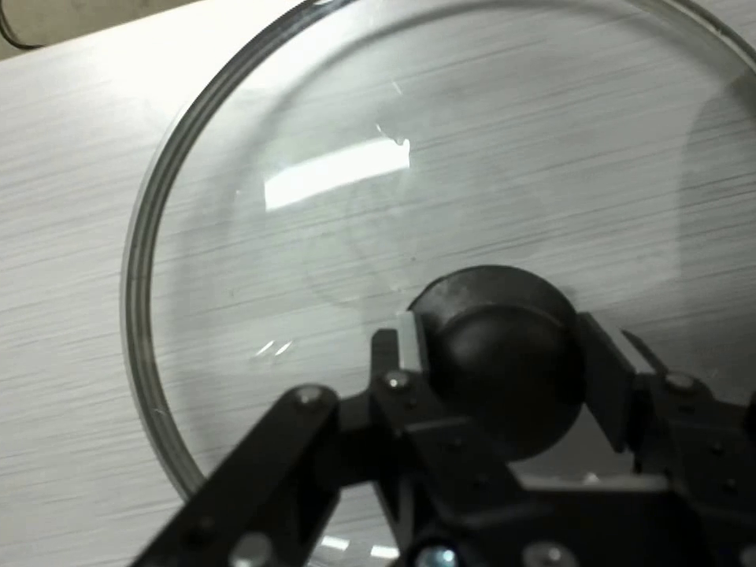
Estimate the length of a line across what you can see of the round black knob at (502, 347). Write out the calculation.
Real size ≈ 5.5 cm
Endpoints: (479, 266), (534, 454)
Apparent size = √((534 − 479)² + (454 − 266)²) = 196 px
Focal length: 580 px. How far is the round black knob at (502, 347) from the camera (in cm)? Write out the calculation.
Distance = focal length × real size ÷ apparent size = 580 × 5.5 ÷ 196 = 16.3 cm
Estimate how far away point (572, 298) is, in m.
0.22
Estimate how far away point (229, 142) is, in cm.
22.0
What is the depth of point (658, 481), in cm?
10.3
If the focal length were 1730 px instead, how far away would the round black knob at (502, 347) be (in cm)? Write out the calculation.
Distance = focal length × real size ÷ apparent size = 1730 × 5.5 ÷ 196 = 48.5 cm
